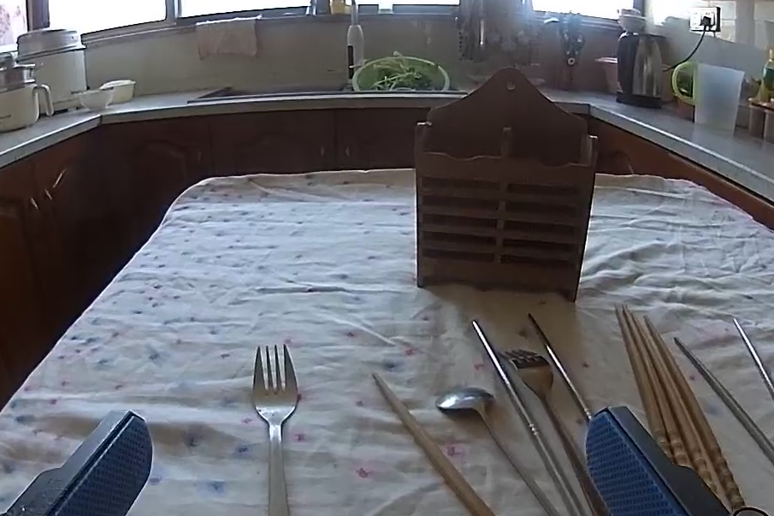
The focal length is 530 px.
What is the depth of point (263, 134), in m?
1.417
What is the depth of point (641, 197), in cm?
67.5
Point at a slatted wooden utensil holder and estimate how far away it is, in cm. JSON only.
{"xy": [502, 163], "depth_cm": 40.1}
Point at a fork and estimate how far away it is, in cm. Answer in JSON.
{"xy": [274, 376], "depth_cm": 33.1}
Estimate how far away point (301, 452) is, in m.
0.272
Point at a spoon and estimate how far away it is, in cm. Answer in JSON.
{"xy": [469, 399], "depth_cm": 30.7}
